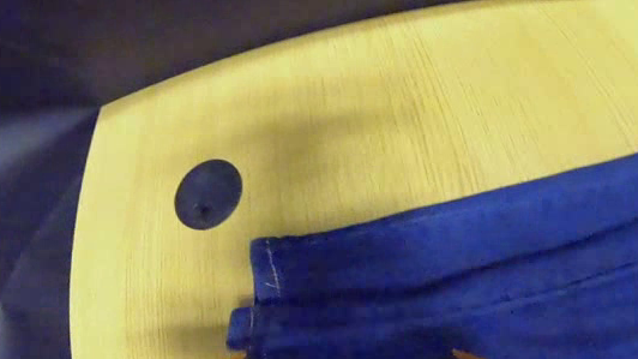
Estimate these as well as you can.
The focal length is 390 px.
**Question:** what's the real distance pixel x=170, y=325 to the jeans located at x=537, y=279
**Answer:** ~232 mm

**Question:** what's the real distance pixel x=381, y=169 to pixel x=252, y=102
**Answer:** ~123 mm

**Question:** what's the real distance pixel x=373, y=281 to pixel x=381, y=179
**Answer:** ~76 mm

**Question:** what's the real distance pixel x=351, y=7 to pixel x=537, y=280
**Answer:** ~252 mm

